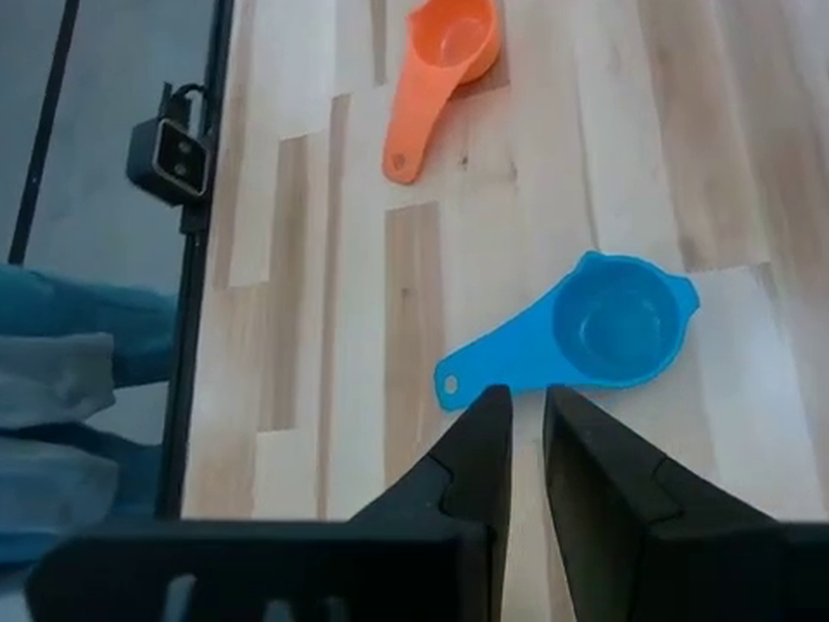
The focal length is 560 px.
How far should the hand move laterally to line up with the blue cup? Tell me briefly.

Around 0.054 metres to the right.

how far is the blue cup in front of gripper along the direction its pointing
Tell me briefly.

Still 0.183 metres.

